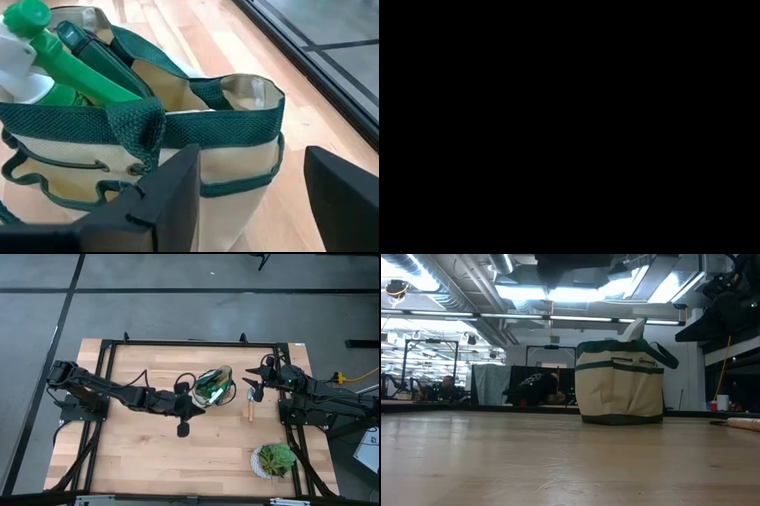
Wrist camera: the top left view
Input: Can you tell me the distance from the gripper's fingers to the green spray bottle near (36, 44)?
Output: 4.6 in
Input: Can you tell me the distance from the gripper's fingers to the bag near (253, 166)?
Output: 3.2 in
